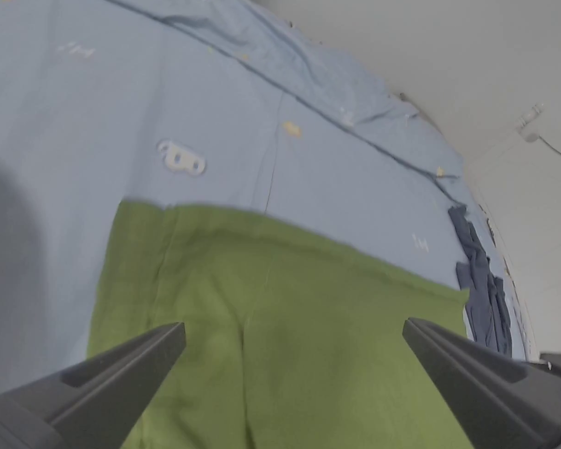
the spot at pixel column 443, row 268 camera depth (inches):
16
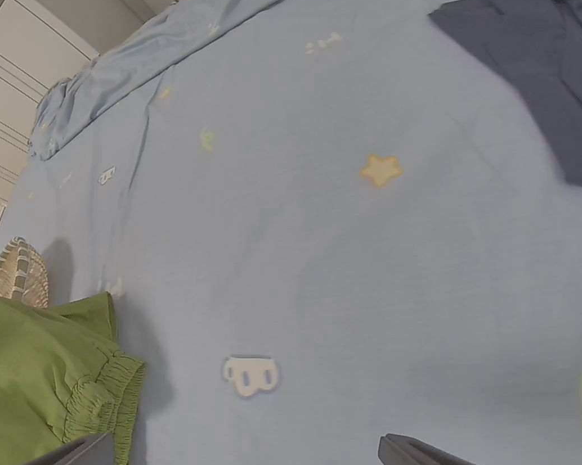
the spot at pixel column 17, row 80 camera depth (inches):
37
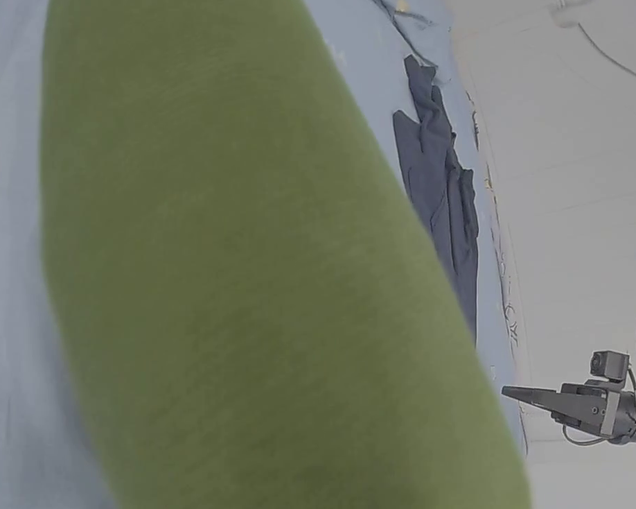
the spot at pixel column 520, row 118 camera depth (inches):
39
